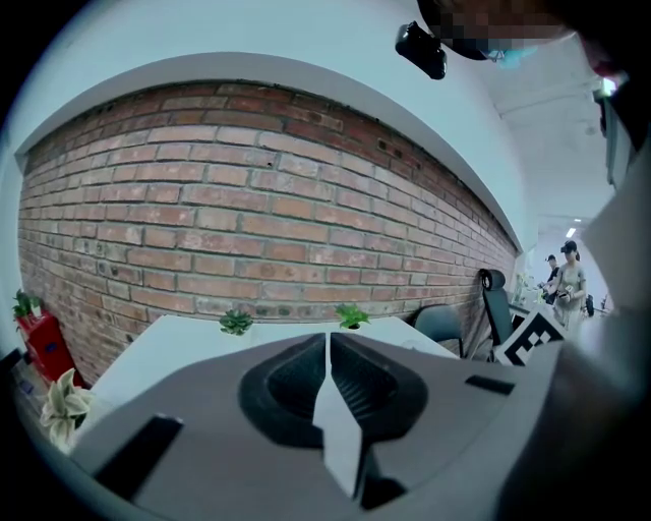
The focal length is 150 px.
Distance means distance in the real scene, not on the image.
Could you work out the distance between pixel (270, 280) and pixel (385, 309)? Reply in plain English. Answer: Pixel (385, 309) lies at a distance from pixel (270, 280) of about 42.5 cm.
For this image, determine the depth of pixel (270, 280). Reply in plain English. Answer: From where the picture was taken, pixel (270, 280) is about 39.5 cm away.
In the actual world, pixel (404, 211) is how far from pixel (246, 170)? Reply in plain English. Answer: In the real scene, pixel (404, 211) and pixel (246, 170) are separated by 52.0 cm, point to point.
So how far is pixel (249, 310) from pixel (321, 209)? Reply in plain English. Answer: The actual distance between pixel (249, 310) and pixel (321, 209) is close to 34.6 cm.
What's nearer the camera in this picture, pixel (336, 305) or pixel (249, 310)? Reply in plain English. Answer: Out of pixel (336, 305) and pixel (249, 310), closest to the camera is pixel (249, 310).
